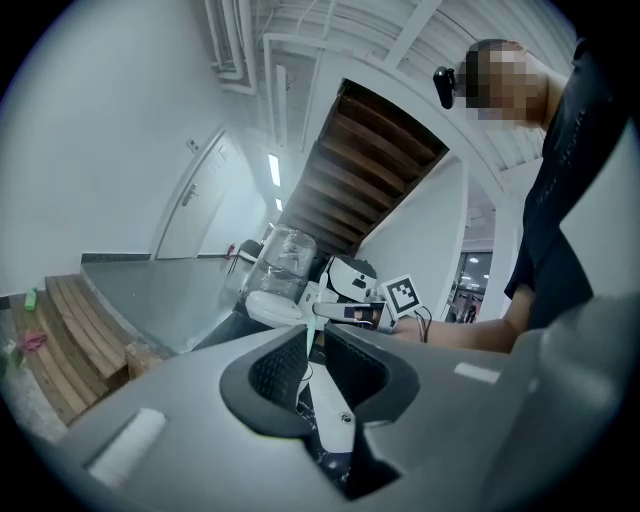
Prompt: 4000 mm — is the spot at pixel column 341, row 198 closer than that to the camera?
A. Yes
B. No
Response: A

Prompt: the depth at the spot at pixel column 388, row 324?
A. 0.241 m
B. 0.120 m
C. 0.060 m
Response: A

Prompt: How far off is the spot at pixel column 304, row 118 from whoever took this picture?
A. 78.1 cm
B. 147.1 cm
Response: B

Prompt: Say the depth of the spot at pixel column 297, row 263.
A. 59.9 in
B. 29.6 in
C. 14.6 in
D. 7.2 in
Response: A

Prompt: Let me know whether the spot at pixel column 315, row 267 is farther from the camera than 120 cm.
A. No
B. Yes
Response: B

